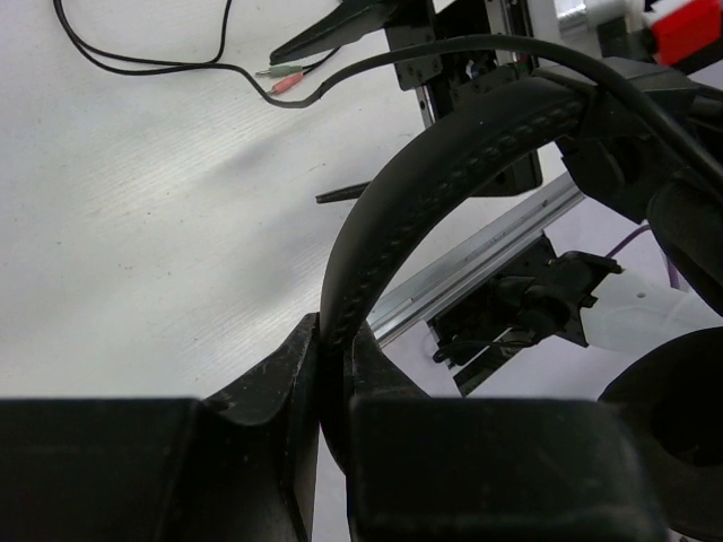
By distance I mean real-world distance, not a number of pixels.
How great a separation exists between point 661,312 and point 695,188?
0.989 feet

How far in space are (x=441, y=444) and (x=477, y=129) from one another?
78mm

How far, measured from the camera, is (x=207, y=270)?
1.362 ft

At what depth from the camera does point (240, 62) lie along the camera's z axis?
16.41 inches

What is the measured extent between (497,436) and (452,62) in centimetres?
25.2

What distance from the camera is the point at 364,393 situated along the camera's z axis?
8.1cm

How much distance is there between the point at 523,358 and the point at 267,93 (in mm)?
446

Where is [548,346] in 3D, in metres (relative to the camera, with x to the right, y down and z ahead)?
(0.264, 0.096, 0.597)

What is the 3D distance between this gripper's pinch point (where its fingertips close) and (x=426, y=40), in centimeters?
18.0

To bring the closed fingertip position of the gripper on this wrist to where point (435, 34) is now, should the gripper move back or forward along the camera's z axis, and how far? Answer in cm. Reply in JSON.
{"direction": "forward", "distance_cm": 8.8}

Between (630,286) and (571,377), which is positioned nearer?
(630,286)

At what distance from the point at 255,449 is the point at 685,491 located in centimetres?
15.7

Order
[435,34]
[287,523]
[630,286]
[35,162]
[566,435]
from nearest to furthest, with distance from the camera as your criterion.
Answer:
1. [566,435]
2. [287,523]
3. [435,34]
4. [35,162]
5. [630,286]

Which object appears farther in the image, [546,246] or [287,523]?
[546,246]

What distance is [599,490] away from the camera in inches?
1.14

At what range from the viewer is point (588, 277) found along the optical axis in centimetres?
41.9

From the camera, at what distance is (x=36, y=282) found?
1.186 feet

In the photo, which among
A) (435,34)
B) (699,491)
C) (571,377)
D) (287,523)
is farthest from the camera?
(571,377)

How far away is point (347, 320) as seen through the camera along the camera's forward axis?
106mm

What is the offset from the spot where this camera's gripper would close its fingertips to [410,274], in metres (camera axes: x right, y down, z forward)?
(0.070, -0.017, 0.353)

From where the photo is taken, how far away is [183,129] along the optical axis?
1.314 feet

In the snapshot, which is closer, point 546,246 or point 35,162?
point 35,162

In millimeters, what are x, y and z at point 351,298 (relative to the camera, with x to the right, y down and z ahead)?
(0, 5, 103)

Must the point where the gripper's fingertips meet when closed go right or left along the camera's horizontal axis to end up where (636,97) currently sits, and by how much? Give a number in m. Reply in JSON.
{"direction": "right", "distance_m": 0.061}

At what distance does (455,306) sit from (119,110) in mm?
396

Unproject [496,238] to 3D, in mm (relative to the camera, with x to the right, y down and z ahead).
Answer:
(178, -45, 549)

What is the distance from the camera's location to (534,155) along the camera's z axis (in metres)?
0.21
